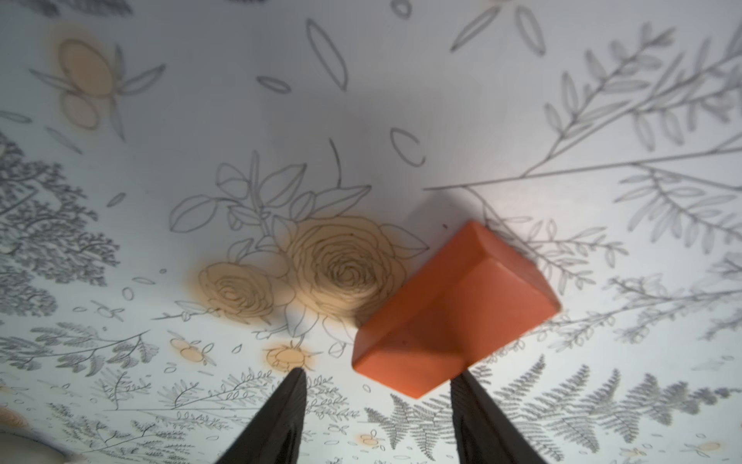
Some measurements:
The distance separating the orange block near (453, 313) from the fingertips is 2 inches.
